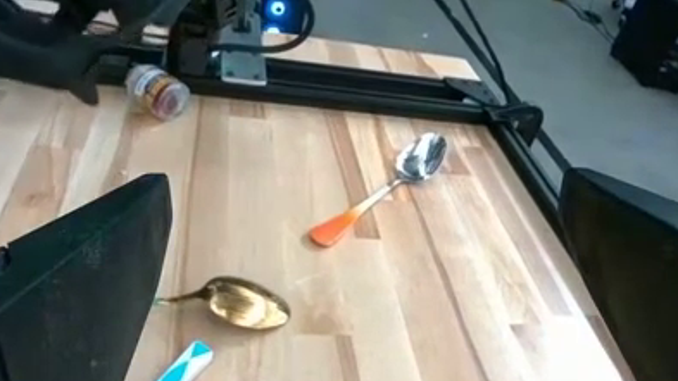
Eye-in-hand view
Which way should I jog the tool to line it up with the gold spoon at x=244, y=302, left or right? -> left
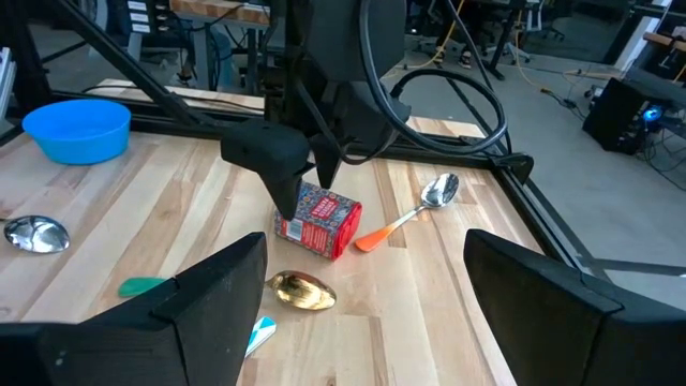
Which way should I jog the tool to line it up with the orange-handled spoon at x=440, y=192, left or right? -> right
